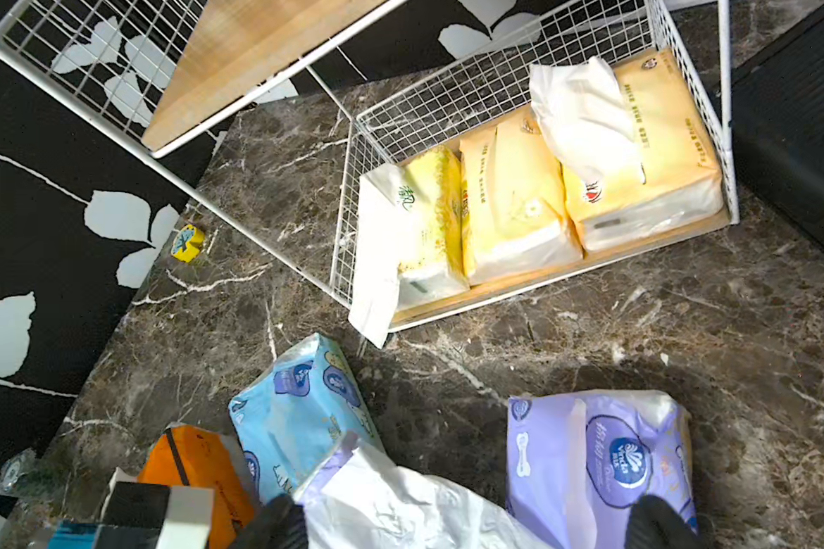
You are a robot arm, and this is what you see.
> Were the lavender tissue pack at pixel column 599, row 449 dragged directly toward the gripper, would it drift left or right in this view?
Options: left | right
left
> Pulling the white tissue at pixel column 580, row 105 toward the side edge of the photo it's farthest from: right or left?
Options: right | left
left
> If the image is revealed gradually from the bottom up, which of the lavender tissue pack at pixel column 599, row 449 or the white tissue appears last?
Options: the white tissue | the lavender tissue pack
the white tissue
